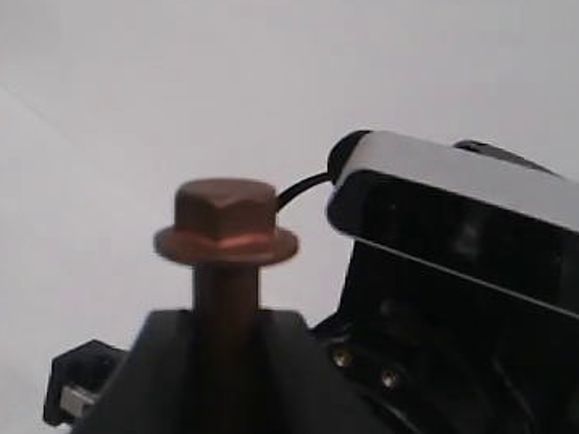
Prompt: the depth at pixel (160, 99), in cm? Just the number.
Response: 76.2

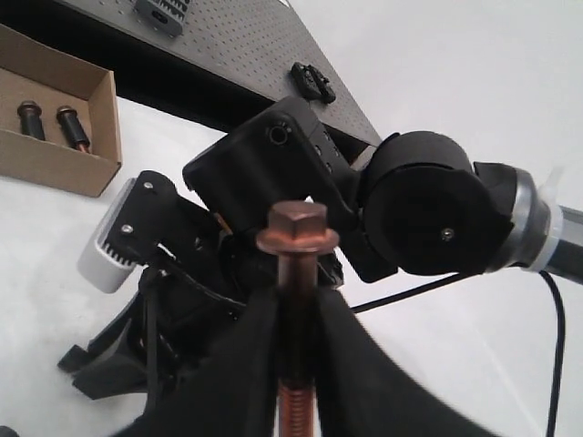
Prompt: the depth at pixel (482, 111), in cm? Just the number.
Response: 88.5

